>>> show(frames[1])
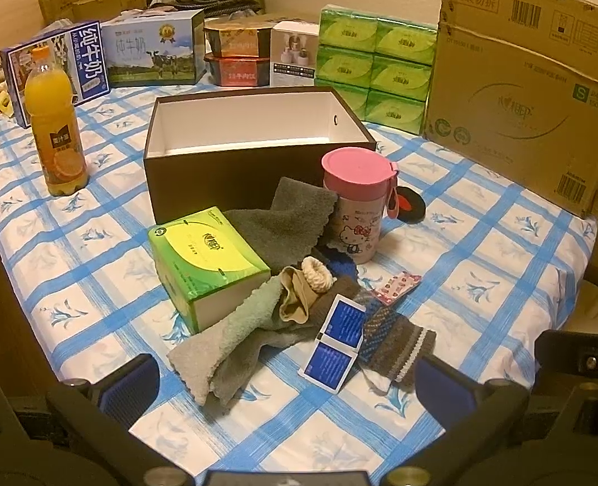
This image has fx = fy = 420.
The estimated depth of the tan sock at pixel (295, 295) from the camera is 18.4 in.
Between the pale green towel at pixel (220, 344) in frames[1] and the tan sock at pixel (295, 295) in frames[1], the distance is 4.6 in.
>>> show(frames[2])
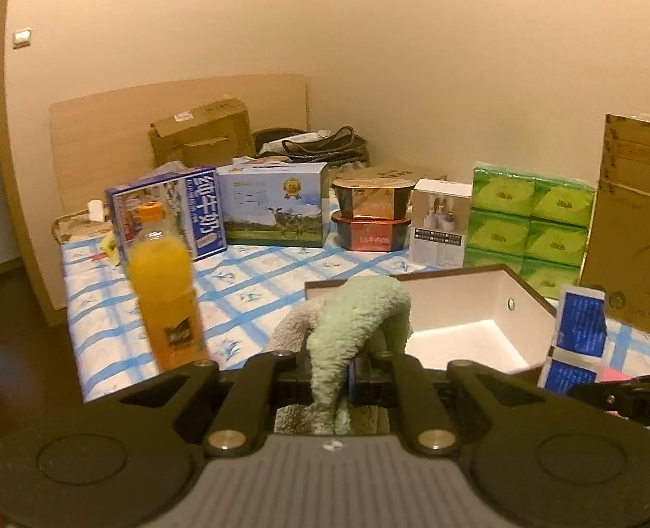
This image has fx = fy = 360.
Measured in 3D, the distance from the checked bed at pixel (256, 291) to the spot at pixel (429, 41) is 47.0 in.
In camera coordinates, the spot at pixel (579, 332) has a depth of 7.8 in.
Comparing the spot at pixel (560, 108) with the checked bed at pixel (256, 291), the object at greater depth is the spot at pixel (560, 108).
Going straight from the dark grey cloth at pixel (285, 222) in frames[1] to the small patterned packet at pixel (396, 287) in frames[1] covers 6.5 in.
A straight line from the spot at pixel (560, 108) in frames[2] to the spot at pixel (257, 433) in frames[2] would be 50.6 in long.
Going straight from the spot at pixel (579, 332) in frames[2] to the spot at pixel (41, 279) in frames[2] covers 71.7 in.
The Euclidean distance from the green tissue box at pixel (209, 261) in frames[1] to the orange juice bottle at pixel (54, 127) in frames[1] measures 16.3 in.
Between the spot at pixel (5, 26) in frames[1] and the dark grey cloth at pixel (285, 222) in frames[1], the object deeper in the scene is the spot at pixel (5, 26) in frames[1].
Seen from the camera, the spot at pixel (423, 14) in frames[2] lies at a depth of 45.6 in.
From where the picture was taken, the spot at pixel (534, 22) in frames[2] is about 33.4 in away.
